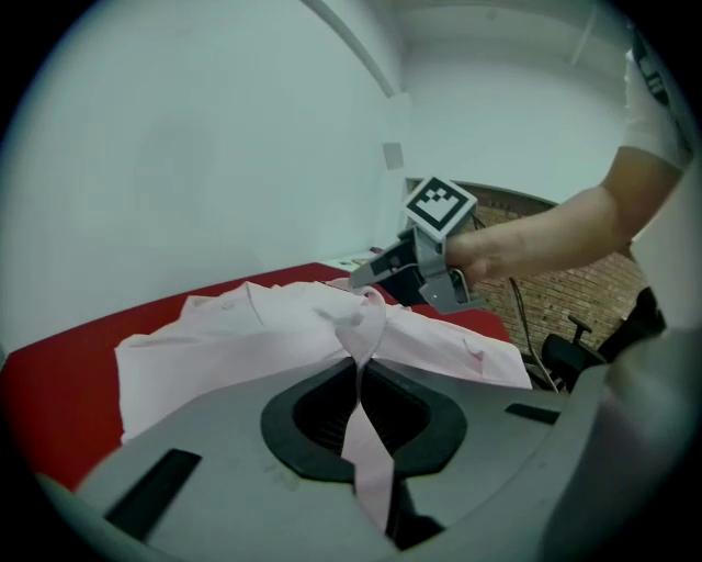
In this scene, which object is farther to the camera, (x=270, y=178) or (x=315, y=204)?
(x=315, y=204)

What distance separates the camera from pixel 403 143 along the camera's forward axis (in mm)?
1084

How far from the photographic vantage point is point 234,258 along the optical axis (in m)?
0.469

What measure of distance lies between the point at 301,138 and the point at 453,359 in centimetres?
85.9

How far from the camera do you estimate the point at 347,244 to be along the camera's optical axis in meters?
1.004

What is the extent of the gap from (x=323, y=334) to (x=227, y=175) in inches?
20.68

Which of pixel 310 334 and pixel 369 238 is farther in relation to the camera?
pixel 369 238

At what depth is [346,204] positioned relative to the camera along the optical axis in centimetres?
90.9

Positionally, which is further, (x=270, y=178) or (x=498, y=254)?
(x=270, y=178)

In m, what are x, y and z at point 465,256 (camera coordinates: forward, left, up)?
(0.171, -0.127, 0.025)

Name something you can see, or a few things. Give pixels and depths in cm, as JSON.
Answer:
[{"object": "white wall", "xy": [219, 164], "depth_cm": 34.3}]

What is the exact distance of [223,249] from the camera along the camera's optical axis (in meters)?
0.431

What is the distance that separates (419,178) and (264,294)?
4.503 ft

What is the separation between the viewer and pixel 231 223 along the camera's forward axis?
0.435 metres

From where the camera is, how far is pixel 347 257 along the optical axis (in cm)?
94.8

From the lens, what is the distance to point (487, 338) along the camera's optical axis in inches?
11.68

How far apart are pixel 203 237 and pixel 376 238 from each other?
117.9cm

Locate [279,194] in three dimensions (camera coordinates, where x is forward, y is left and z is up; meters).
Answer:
(0.550, 0.283, 0.310)
